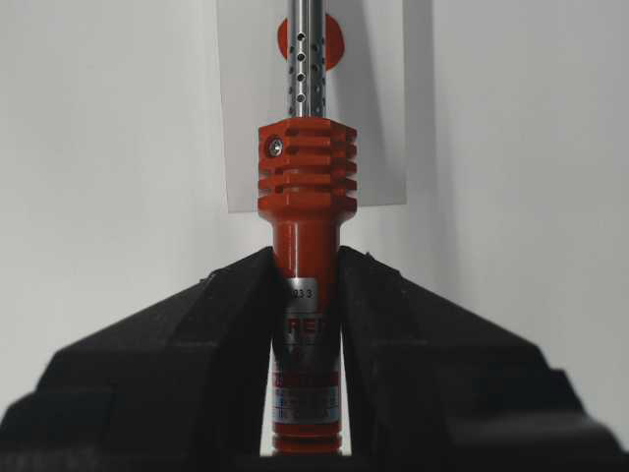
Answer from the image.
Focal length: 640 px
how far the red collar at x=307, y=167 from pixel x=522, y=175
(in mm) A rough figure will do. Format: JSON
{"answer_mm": 98}
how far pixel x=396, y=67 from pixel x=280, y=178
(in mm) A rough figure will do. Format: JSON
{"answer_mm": 66}
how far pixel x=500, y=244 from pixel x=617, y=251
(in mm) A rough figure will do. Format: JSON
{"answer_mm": 42}
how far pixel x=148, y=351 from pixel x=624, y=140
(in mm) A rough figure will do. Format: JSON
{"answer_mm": 193}
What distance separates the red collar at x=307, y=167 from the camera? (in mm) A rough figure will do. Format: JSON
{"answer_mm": 149}
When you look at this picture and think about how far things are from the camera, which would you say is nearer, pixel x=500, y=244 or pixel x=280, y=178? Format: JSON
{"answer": "pixel x=280, y=178"}
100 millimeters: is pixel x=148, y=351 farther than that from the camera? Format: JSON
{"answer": false}
